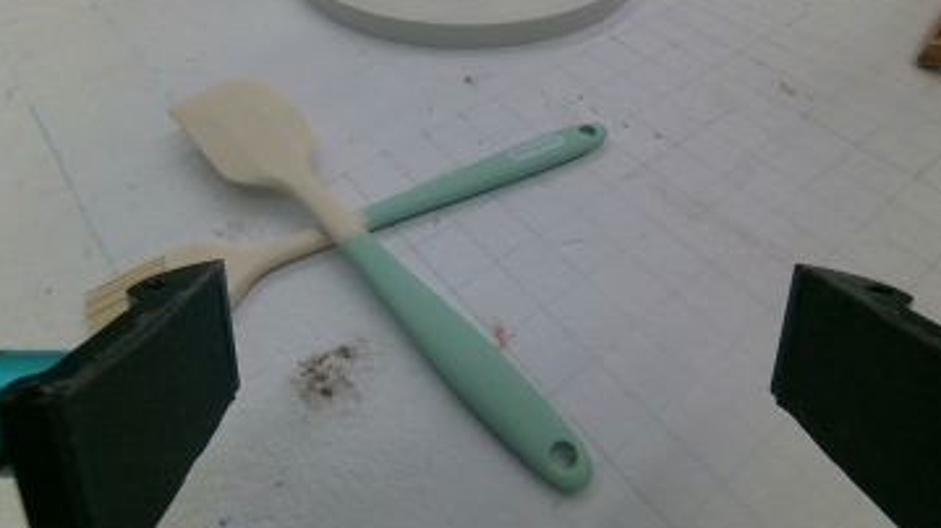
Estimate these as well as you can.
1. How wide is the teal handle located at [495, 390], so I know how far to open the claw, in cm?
Probably around 1.8 cm.
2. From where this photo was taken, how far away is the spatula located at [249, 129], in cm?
The depth is 22.1 cm.
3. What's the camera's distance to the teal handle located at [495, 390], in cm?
The depth is 16.1 cm.
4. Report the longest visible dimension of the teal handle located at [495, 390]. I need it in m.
It comes to about 0.106 m.
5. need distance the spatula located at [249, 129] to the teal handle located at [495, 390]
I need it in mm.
About 139 mm apart.
